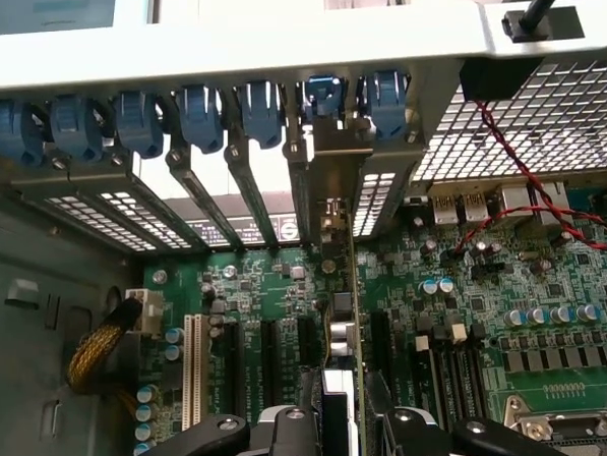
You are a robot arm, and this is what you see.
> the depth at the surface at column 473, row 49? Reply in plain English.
In camera coordinates, the surface at column 473, row 49 has a depth of 9.9 cm.
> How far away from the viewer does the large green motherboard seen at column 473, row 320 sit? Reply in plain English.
The large green motherboard seen at column 473, row 320 is at a depth of 22.2 cm.
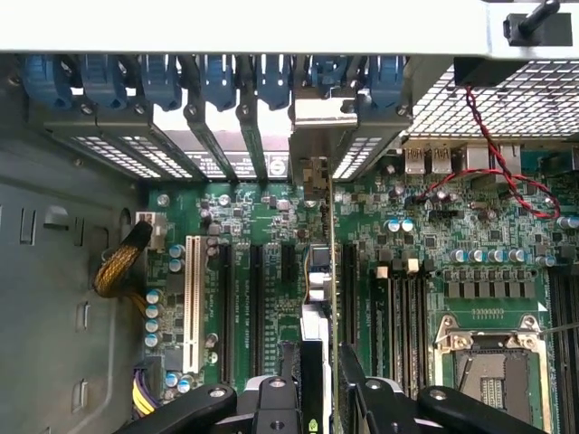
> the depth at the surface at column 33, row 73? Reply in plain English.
In camera coordinates, the surface at column 33, row 73 has a depth of 12.1 cm.
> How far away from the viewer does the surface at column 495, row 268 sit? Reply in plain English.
The surface at column 495, row 268 is at a depth of 24.3 cm.
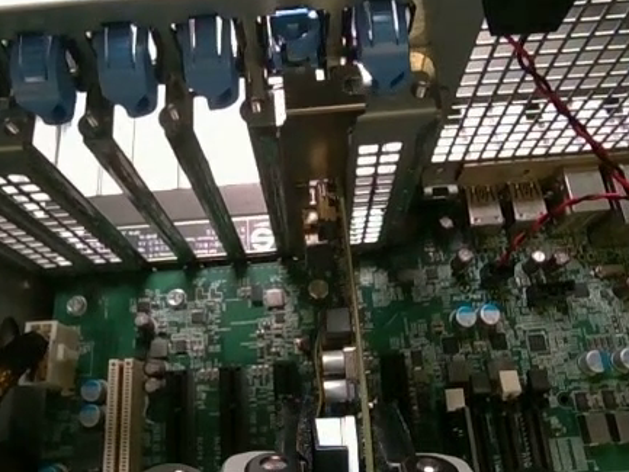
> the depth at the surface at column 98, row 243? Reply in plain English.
In camera coordinates, the surface at column 98, row 243 has a depth of 20.5 cm.
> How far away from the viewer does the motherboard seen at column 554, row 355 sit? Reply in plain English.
The motherboard seen at column 554, row 355 is at a depth of 22.5 cm.
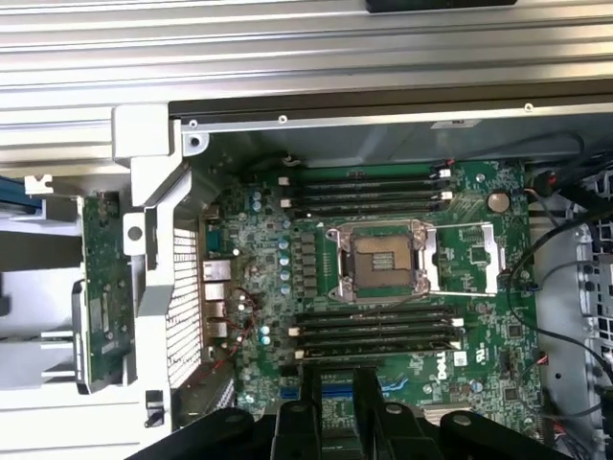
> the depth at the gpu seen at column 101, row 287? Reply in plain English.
In camera coordinates, the gpu seen at column 101, row 287 has a depth of 30.6 cm.
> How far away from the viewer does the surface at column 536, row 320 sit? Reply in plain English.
The surface at column 536, row 320 is at a depth of 36.0 cm.
